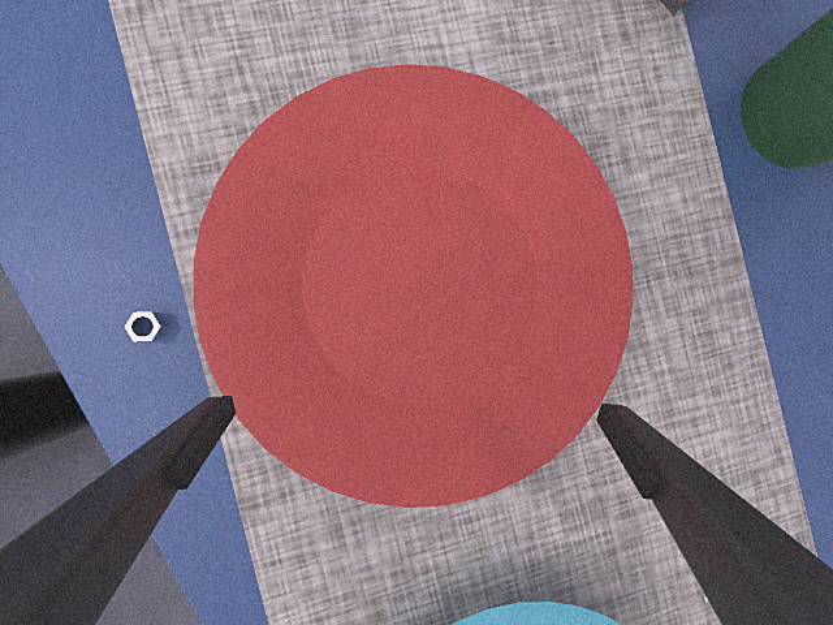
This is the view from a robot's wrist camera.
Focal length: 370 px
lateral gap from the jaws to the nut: left 0.126 m
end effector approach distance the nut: 0.070 m
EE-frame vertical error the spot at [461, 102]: up 0.075 m
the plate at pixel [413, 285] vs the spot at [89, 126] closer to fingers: the plate at pixel [413, 285]
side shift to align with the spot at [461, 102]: right 0.019 m
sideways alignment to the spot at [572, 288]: right 0.074 m
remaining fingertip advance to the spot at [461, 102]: 0.122 m
